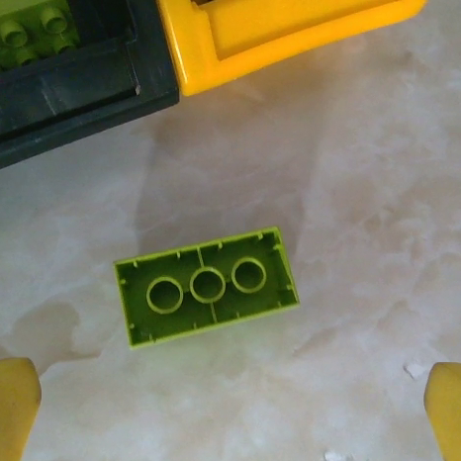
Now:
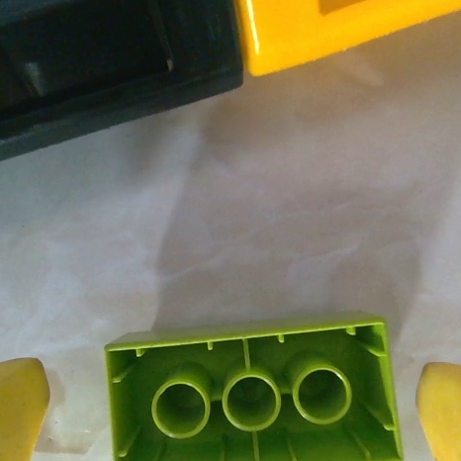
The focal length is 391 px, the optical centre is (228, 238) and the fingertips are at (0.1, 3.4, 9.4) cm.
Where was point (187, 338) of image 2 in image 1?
[164, 251]
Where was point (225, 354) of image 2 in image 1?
[188, 263]
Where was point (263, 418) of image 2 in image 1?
[215, 292]
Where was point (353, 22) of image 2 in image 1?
[237, 63]
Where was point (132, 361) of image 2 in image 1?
[131, 273]
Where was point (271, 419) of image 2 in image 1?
[221, 293]
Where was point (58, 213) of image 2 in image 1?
[62, 197]
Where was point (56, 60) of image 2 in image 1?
[67, 93]
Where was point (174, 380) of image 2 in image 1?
[159, 278]
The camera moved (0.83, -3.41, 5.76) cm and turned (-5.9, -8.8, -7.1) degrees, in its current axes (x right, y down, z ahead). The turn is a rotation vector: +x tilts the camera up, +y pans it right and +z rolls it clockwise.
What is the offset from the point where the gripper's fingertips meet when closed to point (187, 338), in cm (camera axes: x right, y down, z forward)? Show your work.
Match in image 1: (164, 251)
Lens distortion: small
Without the rotation = (164, 251) rotated by (5.9, 8.8, 7.1) degrees = (226, 207)
Parallax in y = 207 - 338 = -131 px
Pixels from centre = 207 - 238 = -31 px
Depth = (focal length · move down - pixels from centre · move ahead) / parallax = (391 · (-3.41) - (-31) · 5.76) / (-131) = (-1333.31 - (-178.56)) / (-131) = -1154.75 / (-131) = 8.8 cm
Right of the camera = (x - centre x) · depth / focal length = (187 - 228) · 8.8 / 391 = -0.9 cm
Down from the camera = (y - centre y) · depth / focal length = (338 - 238) · 8.8 / 391 = 2.3 cm
From the fingertips = (right, down, depth) - fingertips = (-0.9, 2.3, 8.8) - (0.1, 3.4, 9.4) = (-1.0, -1.1, -0.6) cm
If I closed now, would that point be between the fingertips? maybe
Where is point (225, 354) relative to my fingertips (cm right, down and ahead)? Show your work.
Match in image 1: (188, 263)
Lens distortion: small
Without the rotation = (188, 263) rotated by (5.9, 8.8, 7.1) degrees = (248, 221)
Parallax in y = 221 - 354 = -133 px
Pixels from centre = 221 - 238 = -17 px
Depth = (focal length · move down - pixels from centre · move ahead) / parallax = (391 · (-3.41) - (-17) · 5.76) / (-133) = (-1333.31 - (-97.92)) / (-133) = -1235.39 / (-133) = 9.3 cm
Right of the camera = (x - centre x) · depth / focal length = (225 - 228) · 9.3 / 391 = -0.1 cm
Down from the camera = (y - centre y) · depth / focal length = (354 - 238) · 9.3 / 391 = 2.8 cm
From the fingertips = (right, down, depth) - fingertips = (-0.1, 2.8, 9.3) - (0.1, 3.4, 9.4) = (-0.2, -0.6, -0.1) cm
If I closed now, would that point be between the fingertips? yes
